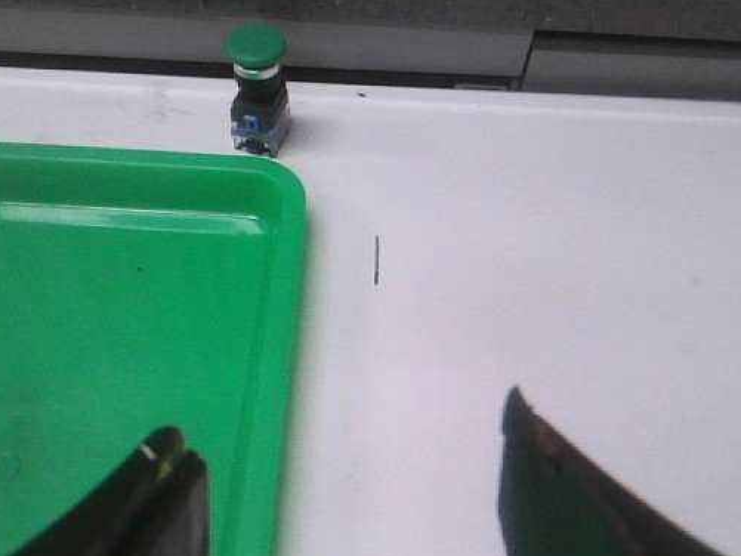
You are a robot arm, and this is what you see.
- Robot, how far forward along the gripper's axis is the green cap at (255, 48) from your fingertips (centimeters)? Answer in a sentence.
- The fingertips would draw even with the green cap at (255, 48) after a forward move of 35.9 centimeters.
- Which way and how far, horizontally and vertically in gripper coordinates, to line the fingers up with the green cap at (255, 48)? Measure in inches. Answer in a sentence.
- Move the gripper 2.1 inches to the left and 1.8 inches up.
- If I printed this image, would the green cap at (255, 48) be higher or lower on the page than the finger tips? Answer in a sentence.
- The green cap at (255, 48) is higher in the image.
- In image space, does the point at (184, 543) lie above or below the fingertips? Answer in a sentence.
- In the image, the point at (184, 543) is below the fingertips.
